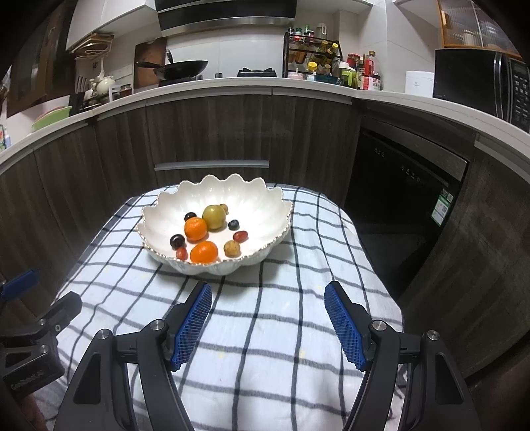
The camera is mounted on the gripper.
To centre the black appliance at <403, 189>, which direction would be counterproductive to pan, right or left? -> left
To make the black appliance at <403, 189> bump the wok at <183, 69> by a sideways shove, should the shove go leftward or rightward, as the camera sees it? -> leftward
